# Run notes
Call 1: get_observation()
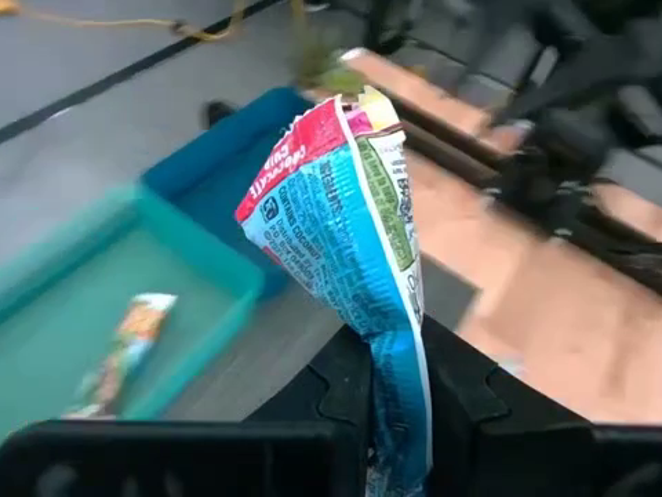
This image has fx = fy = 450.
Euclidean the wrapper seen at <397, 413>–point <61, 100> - 84.3 inches
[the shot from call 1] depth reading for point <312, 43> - 24.3 inches
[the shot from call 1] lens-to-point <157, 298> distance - 17.5 inches
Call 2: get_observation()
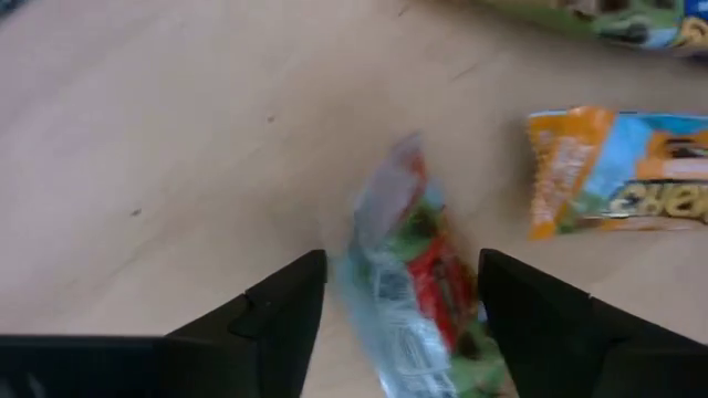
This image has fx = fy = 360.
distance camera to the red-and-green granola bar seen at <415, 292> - 3.4 inches
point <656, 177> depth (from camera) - 3.6 inches
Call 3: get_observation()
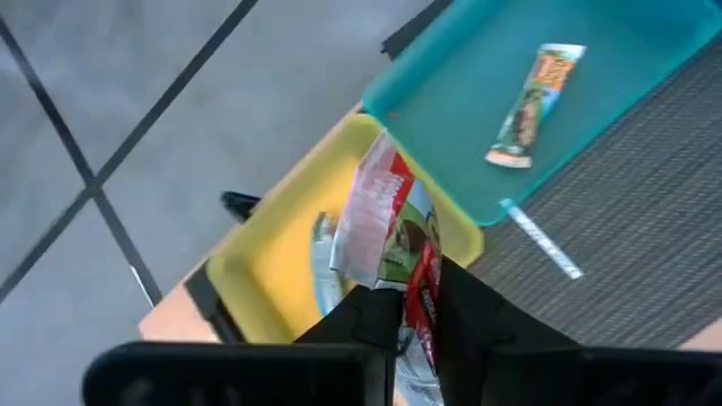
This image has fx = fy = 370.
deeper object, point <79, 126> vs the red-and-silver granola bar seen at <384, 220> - point <79, 126>
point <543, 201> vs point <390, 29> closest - point <543, 201>
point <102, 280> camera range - 64.8 inches
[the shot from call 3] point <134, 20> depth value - 71.0 inches
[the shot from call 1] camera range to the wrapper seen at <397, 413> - 3.1 inches
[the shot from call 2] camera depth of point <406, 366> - 3.8 inches
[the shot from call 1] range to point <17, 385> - 15.2 inches
